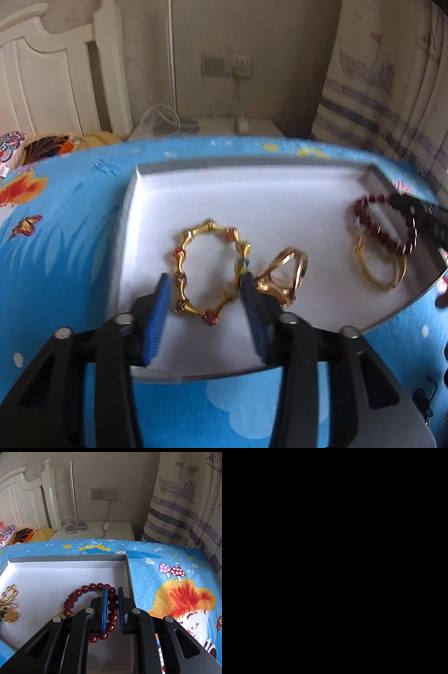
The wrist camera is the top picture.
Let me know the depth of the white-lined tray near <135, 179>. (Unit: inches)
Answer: 6.7 in
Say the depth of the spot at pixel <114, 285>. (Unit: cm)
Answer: 10.0 cm
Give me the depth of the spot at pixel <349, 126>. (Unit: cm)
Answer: 44.7 cm
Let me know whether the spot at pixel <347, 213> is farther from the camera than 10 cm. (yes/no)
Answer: yes
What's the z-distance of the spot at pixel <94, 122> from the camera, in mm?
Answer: 608 mm
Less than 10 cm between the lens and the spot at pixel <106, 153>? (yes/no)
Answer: no
